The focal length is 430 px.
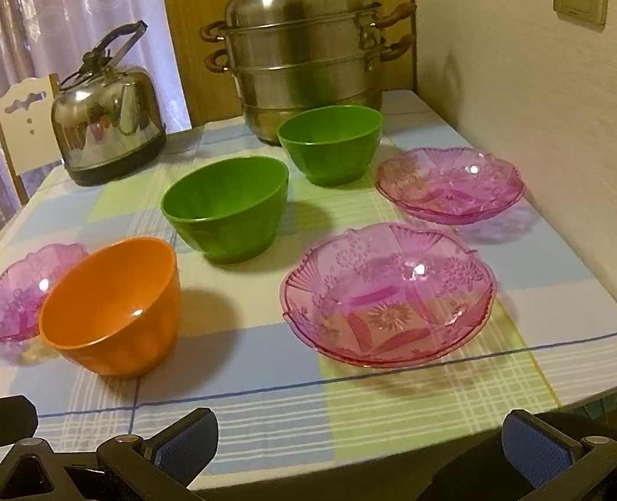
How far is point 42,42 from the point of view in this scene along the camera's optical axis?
144.5 cm

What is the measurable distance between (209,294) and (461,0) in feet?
1.94

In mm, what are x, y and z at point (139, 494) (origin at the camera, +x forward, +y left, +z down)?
(65, 31, 42)

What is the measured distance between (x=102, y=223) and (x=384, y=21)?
53.4 cm

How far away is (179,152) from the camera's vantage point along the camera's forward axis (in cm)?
82.5

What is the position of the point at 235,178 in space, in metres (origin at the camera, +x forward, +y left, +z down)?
(0.550, 0.094, -0.092)

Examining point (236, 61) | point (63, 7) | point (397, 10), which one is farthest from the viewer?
point (63, 7)

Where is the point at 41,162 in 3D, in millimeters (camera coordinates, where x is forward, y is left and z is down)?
(1667, 1198, -429)

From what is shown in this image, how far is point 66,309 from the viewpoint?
39.1 centimetres

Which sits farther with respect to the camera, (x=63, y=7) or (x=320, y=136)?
(x=63, y=7)

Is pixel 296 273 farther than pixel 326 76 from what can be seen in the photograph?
No

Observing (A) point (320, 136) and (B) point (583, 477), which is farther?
(A) point (320, 136)

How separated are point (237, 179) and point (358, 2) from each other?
1.164ft

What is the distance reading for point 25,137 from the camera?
5.213 feet

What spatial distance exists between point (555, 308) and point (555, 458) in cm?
32.7

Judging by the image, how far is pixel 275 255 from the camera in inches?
19.49

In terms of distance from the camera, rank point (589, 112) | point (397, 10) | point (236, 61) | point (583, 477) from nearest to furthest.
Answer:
point (583, 477) → point (589, 112) → point (397, 10) → point (236, 61)

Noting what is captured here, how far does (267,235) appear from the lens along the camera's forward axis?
1.592ft

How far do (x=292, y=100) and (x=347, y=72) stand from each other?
0.323 ft

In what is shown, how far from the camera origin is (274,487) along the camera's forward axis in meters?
0.28

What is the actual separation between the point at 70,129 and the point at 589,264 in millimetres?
859

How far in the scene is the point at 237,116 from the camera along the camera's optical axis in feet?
3.07

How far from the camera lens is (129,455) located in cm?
7.9
